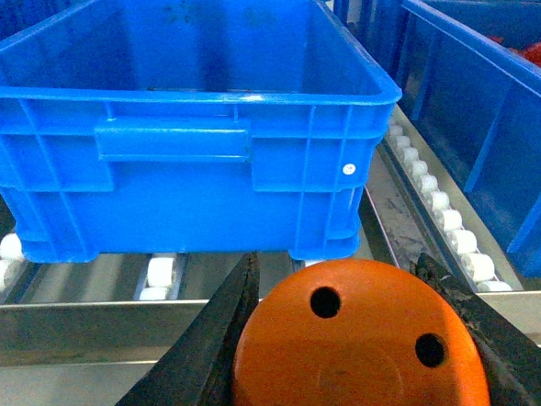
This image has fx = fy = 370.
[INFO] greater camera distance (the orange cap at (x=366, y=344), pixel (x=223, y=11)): pixel (x=223, y=11)
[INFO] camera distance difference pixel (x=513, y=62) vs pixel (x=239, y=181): 5.9 cm
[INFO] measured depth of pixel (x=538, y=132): 32.5 cm
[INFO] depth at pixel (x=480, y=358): 6.6 cm
